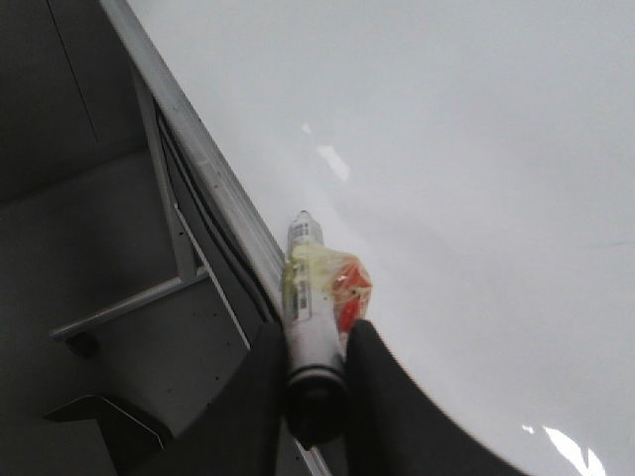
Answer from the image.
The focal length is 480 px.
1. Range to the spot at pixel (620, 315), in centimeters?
Depth: 19.2 cm.
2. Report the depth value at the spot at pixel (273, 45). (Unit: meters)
That's 0.292 m.
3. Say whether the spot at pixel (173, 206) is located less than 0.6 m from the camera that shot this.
no
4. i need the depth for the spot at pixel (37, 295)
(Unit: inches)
Looks like 45.1 in.
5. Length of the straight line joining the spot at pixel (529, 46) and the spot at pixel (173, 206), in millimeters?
Straight line: 675 mm.
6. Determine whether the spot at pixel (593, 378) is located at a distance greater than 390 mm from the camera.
no
